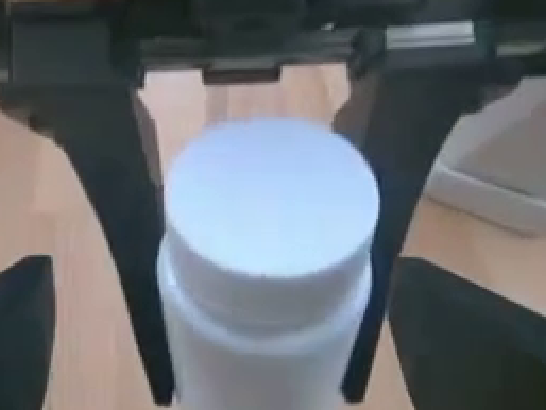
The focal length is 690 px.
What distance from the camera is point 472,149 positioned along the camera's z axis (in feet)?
1.230

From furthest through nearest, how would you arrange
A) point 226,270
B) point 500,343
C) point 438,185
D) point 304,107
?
1. point 304,107
2. point 438,185
3. point 226,270
4. point 500,343

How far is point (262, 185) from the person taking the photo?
120mm

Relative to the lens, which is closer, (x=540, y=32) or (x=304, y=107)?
(x=540, y=32)

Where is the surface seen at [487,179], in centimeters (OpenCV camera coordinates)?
(11.1, -1.4, 38.8)

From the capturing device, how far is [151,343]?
0.156m

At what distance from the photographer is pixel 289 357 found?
122mm

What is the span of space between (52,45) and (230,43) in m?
0.040

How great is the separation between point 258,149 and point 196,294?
1.12 inches

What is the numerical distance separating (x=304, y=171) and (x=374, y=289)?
4.7cm

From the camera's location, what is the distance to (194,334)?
123 millimetres

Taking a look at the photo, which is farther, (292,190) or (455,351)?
(292,190)

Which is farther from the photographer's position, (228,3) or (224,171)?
(228,3)

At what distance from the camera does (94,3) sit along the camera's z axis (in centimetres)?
14.3

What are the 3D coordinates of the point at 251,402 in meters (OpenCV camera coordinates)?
(-0.005, 0.038, 0.136)

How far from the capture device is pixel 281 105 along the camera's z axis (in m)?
0.431

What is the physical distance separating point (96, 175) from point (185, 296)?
44 millimetres

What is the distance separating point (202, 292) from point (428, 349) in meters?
0.037

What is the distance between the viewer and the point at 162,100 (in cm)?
41.2

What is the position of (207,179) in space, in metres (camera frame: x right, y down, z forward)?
(-0.012, -0.004, 0.120)

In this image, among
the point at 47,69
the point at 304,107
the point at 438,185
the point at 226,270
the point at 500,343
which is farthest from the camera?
the point at 304,107

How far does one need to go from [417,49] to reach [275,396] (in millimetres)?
77

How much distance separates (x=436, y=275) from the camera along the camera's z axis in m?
0.106
